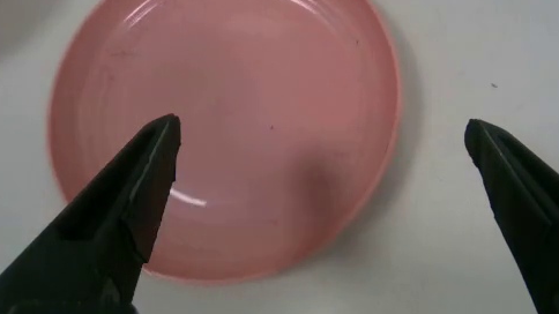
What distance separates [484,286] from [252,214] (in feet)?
0.401

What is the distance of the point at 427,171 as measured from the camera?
0.668ft

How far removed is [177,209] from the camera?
211 millimetres

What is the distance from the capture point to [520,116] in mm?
205

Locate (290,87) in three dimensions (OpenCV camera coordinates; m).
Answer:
(0.006, -0.042, 0.222)

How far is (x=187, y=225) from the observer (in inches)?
8.11

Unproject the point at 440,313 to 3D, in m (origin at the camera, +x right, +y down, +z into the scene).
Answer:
(0.079, 0.076, 0.186)

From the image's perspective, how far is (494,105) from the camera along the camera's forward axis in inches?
8.21

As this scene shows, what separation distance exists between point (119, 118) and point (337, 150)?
0.417ft

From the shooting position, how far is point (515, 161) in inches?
3.91

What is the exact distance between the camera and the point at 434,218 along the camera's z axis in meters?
0.197

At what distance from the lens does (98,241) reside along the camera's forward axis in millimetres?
80

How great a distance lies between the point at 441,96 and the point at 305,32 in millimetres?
88

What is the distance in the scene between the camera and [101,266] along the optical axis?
7.7 centimetres

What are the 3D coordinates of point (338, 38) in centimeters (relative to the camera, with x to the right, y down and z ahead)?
(3.4, -6.8, 21.4)

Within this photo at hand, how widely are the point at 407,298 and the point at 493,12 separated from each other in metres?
0.177

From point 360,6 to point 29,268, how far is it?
0.193m
